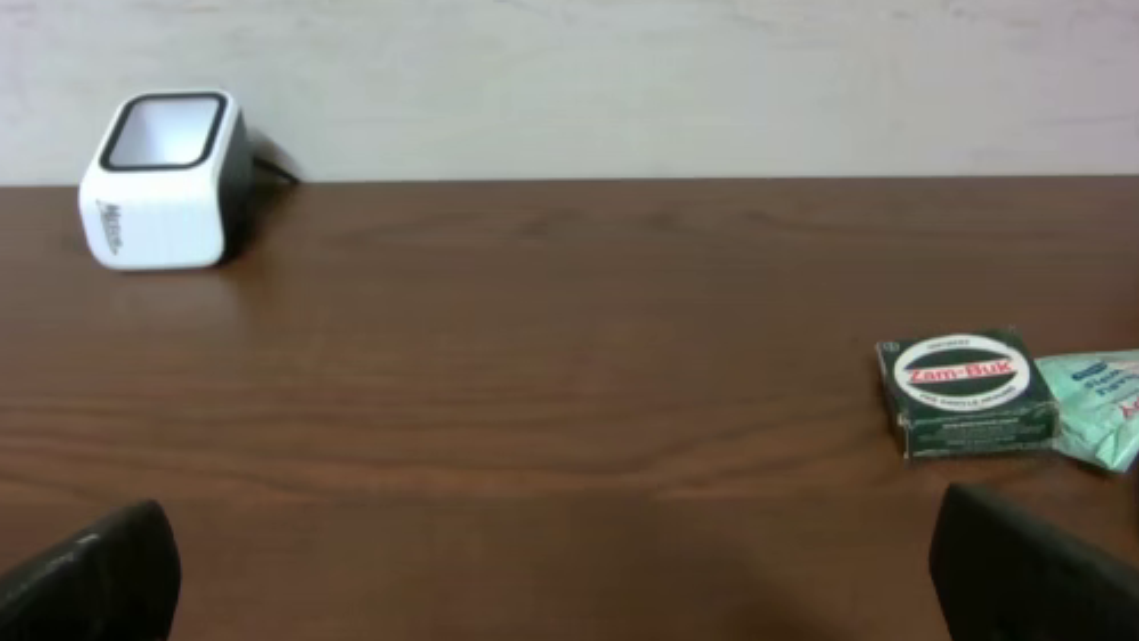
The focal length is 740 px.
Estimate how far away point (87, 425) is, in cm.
36.7
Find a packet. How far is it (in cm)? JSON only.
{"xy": [1128, 391], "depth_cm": 33.8}
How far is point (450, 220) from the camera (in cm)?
55.9
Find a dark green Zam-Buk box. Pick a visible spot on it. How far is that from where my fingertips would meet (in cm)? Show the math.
Where the fingertips would meet: at (539, 565), depth: about 9.5 cm
Dark green Zam-Buk box: at (971, 400), depth: about 33.3 cm
Forward = object depth - fingertip depth = 33.3 - 9.5 = 23.8 cm
Right of the fingertips: about 19.5 cm
Down from the fingertips: about 1.4 cm
Distance = sqrt(forward^2 + right^2 + down^2) = sqrt(23.8^2 + 19.5^2 + 1.4^2) = 30.8 cm
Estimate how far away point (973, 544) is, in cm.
8.7
